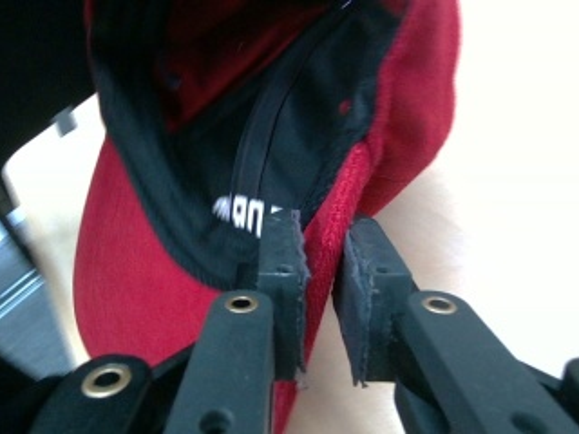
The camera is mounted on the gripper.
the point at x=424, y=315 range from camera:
6.7 centimeters
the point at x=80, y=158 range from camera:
34.6 centimeters
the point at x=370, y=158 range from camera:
9.8 centimeters
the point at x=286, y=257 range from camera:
8.3 centimeters
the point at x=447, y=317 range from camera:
6.7 centimeters
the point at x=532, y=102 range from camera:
22.6 centimeters
